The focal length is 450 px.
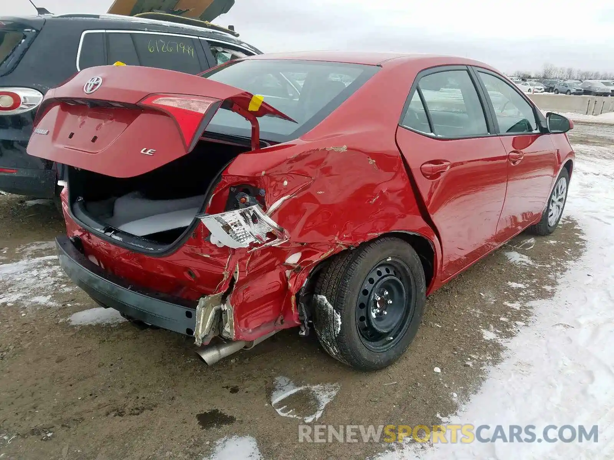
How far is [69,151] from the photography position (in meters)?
1.98

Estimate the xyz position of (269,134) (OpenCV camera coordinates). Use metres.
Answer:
(-0.17, -0.44, 2.12)

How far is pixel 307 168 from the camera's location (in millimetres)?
1887

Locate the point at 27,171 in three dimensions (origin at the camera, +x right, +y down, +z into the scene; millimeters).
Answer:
(-2377, -500, 3855)

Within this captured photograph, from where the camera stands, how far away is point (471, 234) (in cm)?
297

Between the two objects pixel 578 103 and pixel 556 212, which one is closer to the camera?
pixel 556 212

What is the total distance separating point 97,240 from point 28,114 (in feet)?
7.48

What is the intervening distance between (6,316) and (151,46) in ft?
10.6

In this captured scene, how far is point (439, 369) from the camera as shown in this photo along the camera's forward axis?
2.59 metres

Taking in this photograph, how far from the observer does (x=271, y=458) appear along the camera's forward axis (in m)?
1.96

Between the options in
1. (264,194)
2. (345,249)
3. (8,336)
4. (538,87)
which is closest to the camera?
(264,194)

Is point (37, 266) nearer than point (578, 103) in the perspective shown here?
Yes

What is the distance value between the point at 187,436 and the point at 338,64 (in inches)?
83.0

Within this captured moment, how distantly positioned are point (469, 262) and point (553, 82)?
67300 mm

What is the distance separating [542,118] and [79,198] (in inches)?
141

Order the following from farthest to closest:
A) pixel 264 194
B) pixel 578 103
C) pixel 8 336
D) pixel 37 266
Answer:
pixel 578 103, pixel 37 266, pixel 8 336, pixel 264 194

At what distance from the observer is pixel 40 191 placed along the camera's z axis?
13.0ft

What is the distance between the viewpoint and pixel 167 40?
16.6 feet

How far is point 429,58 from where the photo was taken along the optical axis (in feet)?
9.09

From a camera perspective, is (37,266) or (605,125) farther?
(605,125)

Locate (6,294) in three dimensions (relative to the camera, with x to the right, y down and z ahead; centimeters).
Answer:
(-215, 47, 325)

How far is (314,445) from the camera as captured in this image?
2.03 metres

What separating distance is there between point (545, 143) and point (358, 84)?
224cm
